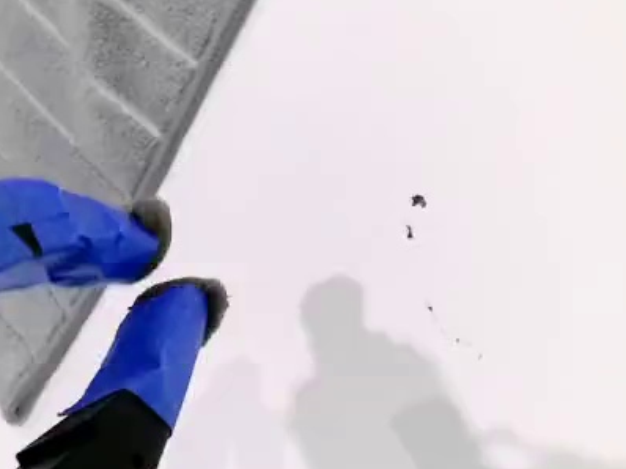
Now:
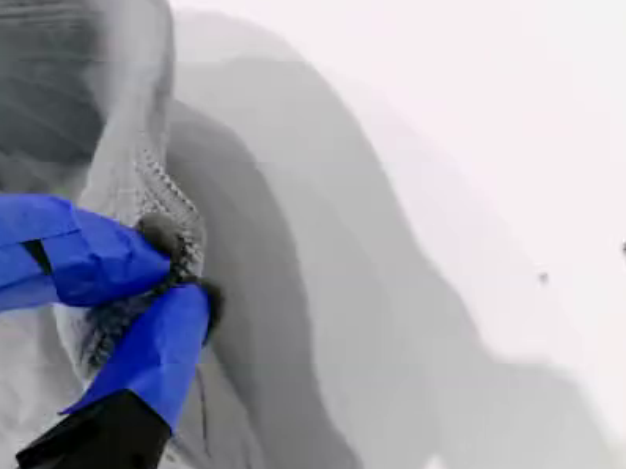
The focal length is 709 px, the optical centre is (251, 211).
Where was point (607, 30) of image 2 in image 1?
out of view
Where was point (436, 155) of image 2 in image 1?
out of view
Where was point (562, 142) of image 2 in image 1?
out of view
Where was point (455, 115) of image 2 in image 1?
out of view
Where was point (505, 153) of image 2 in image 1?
out of view
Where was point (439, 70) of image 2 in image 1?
out of view
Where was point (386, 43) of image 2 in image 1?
out of view
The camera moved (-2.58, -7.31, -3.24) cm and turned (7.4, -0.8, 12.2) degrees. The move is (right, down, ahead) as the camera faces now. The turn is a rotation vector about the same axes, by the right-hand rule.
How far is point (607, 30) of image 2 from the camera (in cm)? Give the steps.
Match in image 1: out of view, so can't triangulate
Estimated depth ≈ 19.3 cm
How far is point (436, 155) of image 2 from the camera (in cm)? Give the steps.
Match in image 1: out of view, so can't triangulate
Estimated depth ≈ 22.2 cm
